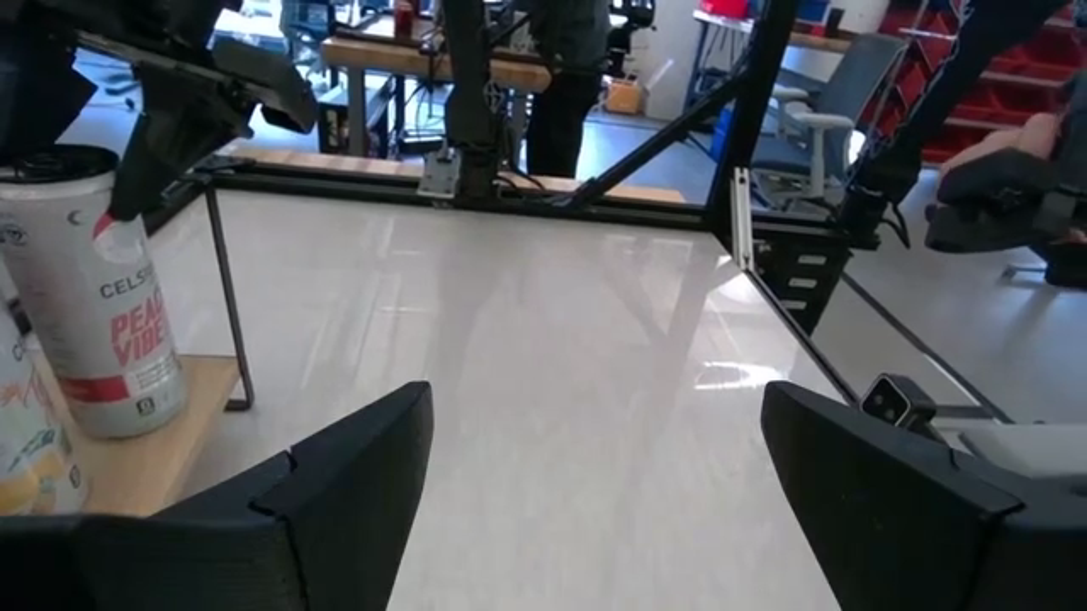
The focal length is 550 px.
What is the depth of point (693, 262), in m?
0.79
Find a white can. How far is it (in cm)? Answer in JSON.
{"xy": [77, 260], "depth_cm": 26.0}
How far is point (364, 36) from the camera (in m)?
1.92
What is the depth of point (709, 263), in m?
0.79
